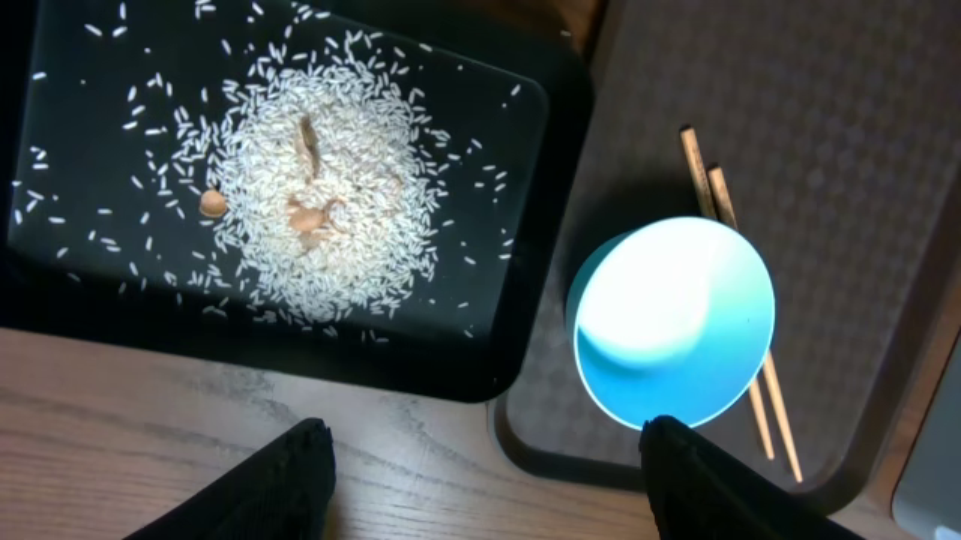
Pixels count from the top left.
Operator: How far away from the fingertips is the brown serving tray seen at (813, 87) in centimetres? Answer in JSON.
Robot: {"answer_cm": 33.5}
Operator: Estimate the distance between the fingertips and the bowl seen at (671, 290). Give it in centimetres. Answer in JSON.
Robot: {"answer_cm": 24.2}
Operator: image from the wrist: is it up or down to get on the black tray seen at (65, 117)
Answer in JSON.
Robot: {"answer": "up"}
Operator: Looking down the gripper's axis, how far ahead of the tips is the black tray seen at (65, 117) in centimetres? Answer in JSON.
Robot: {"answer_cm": 16.9}
